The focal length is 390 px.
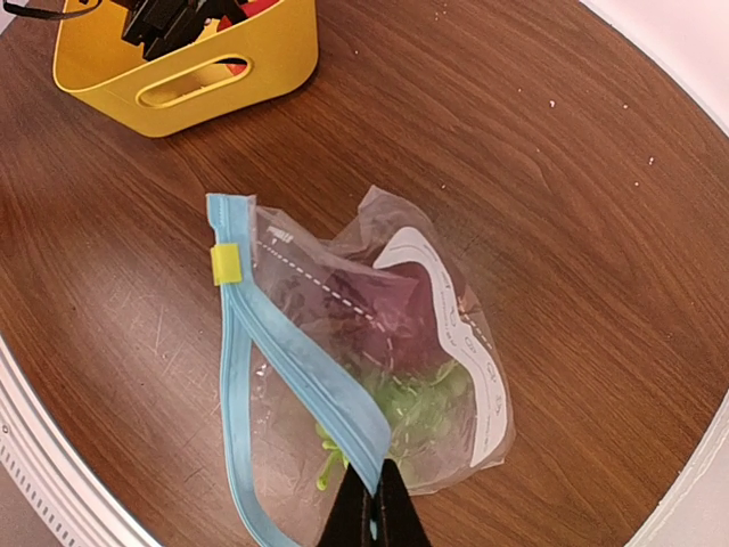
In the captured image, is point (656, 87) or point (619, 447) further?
point (656, 87)

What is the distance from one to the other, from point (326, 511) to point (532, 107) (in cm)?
37.5

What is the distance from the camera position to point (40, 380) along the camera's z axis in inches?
11.01

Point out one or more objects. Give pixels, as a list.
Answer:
- zip-top bag [456,342]
- zipper [296,365]

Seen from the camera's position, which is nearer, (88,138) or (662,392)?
(662,392)

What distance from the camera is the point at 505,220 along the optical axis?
0.285 m

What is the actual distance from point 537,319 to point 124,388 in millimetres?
345

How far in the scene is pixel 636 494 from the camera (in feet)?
0.825

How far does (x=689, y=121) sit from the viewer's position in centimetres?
29.4

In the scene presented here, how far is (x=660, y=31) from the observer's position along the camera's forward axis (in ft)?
0.940

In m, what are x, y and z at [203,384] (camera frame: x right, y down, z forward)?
(-0.131, 0.089, 0.276)

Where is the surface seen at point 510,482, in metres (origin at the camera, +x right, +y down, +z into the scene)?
(0.111, 0.166, 0.260)

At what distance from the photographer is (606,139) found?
292 mm

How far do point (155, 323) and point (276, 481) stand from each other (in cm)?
16.0

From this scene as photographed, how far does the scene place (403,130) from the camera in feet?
0.975

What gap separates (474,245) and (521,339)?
7.9cm

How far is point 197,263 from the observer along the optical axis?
28.8 cm
